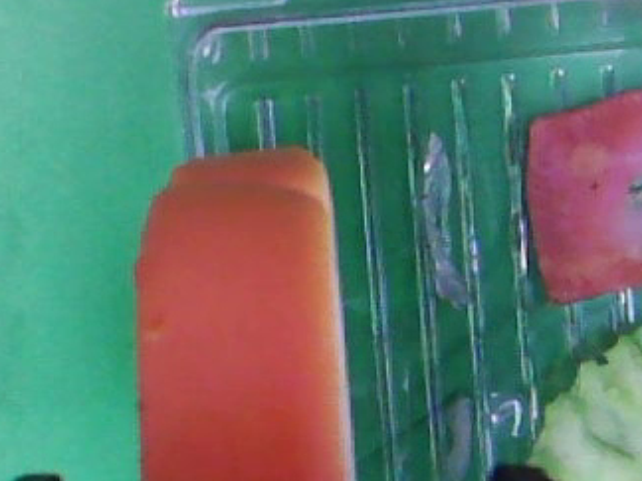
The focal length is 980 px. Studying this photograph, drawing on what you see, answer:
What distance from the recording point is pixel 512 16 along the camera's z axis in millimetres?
222

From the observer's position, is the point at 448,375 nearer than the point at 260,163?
No

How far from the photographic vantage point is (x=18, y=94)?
21.1 cm

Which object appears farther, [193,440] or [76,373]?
[76,373]

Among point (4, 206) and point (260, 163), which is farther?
point (4, 206)

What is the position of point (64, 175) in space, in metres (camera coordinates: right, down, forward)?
(-0.056, -0.014, 0.213)

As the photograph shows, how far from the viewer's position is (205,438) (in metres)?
0.088

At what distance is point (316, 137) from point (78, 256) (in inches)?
2.32

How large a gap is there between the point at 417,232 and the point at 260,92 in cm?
4.7

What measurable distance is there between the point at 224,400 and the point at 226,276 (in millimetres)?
12

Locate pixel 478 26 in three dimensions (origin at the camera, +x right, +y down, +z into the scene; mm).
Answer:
(35, -47, 221)

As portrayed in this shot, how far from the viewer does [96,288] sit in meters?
0.215

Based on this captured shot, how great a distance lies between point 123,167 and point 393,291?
2.62 inches

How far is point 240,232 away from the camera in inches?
3.71

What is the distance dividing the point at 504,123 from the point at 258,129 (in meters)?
0.055

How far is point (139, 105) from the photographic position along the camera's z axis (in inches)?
8.42

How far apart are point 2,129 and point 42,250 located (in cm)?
2.7

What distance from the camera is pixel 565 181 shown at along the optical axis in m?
0.221

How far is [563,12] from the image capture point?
222mm

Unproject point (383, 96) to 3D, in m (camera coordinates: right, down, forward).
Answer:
(0.014, -0.032, 0.220)

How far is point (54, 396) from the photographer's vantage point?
0.215 m
